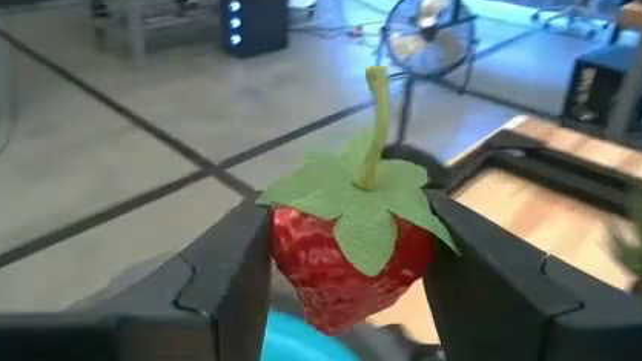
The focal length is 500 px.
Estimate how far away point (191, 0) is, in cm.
387.3
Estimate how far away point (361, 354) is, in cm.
23.6
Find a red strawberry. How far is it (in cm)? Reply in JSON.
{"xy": [343, 295], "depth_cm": 9.0}
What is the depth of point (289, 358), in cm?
25.6
